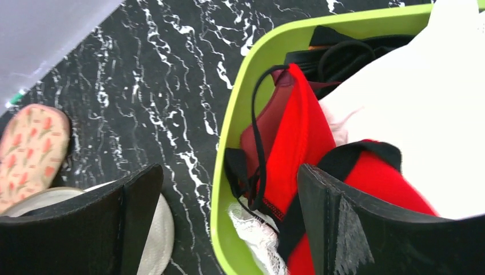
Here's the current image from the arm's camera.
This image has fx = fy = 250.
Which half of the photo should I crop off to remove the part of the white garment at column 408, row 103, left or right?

right

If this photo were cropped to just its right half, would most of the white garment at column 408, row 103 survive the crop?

yes

